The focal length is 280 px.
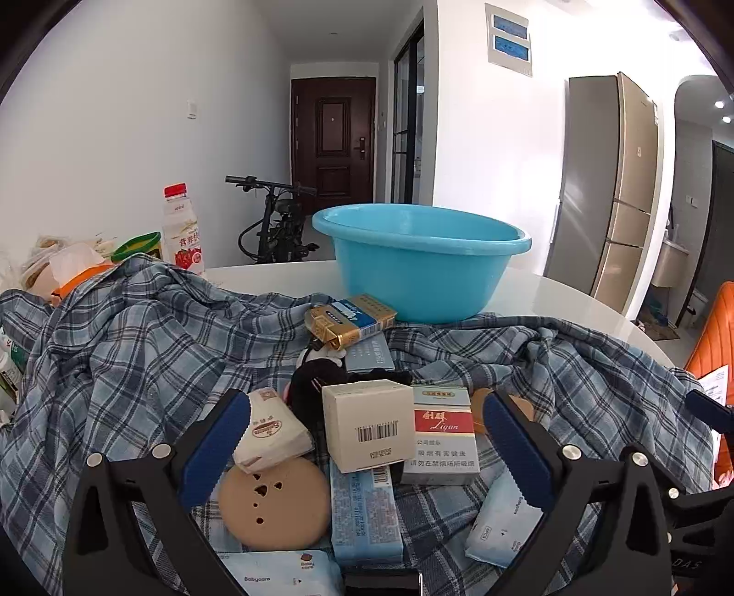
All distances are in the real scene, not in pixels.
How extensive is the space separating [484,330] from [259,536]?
27.9 cm

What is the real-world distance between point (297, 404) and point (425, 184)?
1685 mm

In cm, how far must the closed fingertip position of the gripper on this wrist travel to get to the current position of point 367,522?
9.4

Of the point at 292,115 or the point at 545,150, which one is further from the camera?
the point at 292,115

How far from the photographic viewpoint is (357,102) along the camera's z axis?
3.252 metres

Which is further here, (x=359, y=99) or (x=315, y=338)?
(x=359, y=99)

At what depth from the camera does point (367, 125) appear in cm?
345.5

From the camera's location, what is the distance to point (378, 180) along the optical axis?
363.4cm

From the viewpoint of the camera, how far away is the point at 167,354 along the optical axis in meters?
0.235

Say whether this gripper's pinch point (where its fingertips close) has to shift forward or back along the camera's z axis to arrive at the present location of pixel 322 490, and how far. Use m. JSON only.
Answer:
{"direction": "forward", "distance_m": 0.026}

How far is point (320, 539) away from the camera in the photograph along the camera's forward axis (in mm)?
136

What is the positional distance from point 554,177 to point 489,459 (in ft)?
6.497

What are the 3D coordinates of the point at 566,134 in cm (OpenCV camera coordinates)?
(132.3, -116.4, 123.6)

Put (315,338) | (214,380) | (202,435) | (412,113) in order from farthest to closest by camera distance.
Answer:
1. (412,113)
2. (315,338)
3. (214,380)
4. (202,435)

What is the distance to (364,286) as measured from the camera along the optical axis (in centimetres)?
33.7

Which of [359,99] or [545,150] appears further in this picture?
[359,99]

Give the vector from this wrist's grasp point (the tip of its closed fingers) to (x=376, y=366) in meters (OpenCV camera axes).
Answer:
(0.010, 0.019, 0.134)

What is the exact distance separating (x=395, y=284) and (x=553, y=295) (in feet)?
1.198

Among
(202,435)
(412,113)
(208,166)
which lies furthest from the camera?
(412,113)

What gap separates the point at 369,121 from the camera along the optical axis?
134.67 inches

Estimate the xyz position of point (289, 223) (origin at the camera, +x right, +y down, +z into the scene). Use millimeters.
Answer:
(-523, -582, 1794)

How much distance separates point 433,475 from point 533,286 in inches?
17.89

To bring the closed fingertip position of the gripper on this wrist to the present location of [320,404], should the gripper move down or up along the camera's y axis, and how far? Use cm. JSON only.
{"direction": "down", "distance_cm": 3.6}

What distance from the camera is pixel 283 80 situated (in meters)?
2.527

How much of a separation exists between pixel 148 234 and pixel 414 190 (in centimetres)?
229.4

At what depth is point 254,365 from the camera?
27.8 centimetres

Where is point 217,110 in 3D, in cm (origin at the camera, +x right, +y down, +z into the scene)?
(-86.9, -116.1, 116.5)
